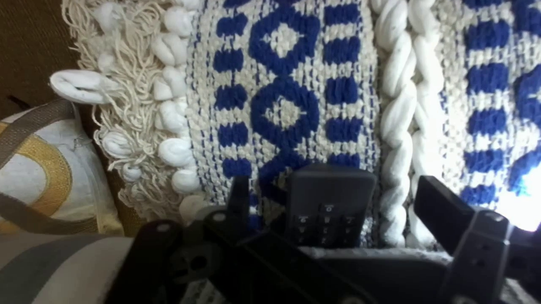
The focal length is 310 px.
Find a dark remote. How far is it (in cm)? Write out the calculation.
Location: (331, 189)
Opposite edges: (287, 202), (366, 209)
Size in pixels = √((366 - 287)² + (209 - 202)²) = 79 px
True size ≈ 4.3 cm
Distance = focal length · true size / size in pixels = 310 · 4.3 / 79 = 16.9 cm
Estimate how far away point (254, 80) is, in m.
0.180
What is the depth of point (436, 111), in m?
0.159
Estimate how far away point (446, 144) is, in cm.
16.6
